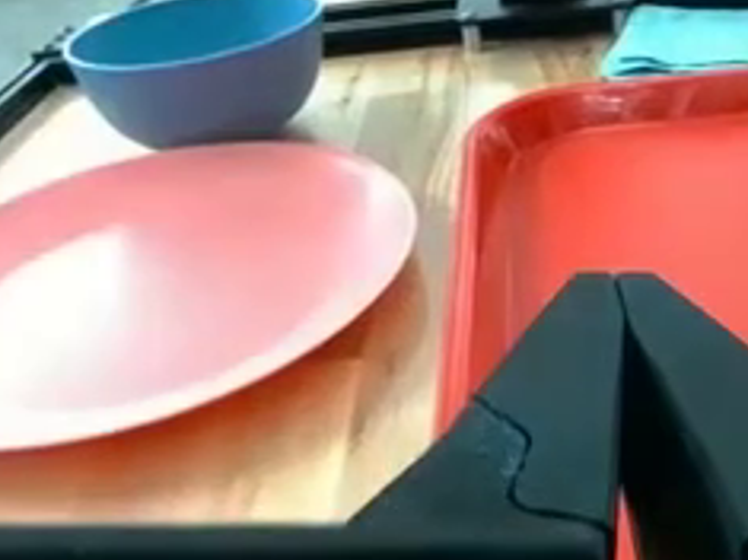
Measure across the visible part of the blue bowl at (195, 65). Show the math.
Actual size ≈ 13.3 cm
Edge pixels: (77, 82), (320, 54)
Apparent size = √((320 - 77)² + (82 - 54)²) = 245 px
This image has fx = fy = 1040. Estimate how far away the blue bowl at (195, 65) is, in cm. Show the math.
Distance from the camera = focal length · actual size / apparent size = 1040 · 13.3 / 245 = 56.5 cm
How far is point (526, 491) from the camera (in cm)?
6.2
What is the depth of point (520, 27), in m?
0.760
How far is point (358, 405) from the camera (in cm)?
39.1
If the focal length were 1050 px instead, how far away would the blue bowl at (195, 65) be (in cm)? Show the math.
Distance from the camera = focal length · actual size / apparent size = 1050 · 13.3 / 245 = 57.0 cm
